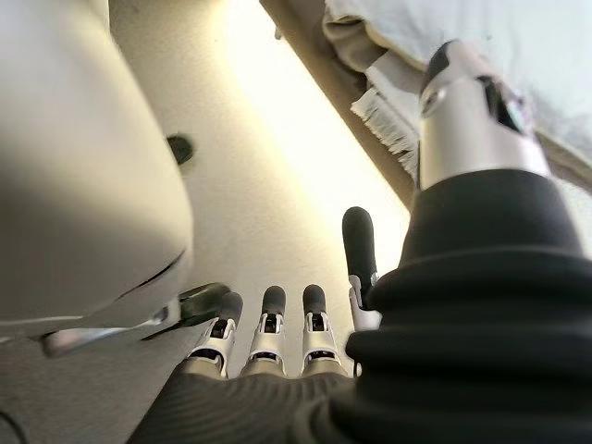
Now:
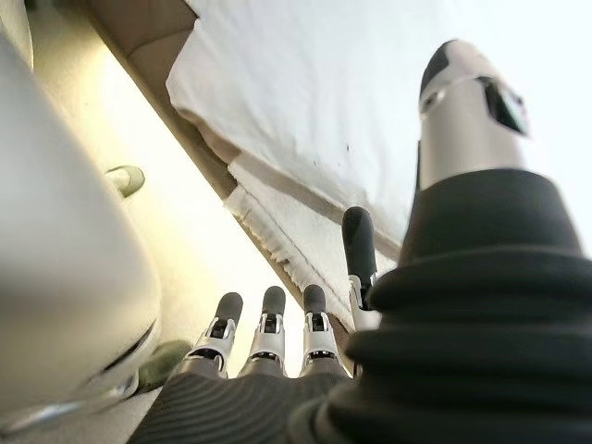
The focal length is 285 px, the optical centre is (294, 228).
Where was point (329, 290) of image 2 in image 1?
hidden
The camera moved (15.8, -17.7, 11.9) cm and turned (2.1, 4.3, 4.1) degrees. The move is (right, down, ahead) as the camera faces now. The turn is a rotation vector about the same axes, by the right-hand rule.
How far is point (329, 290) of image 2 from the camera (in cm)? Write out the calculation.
Match in image 1: hidden, so can't triangulate
Estimated depth ≈ 38.5 cm
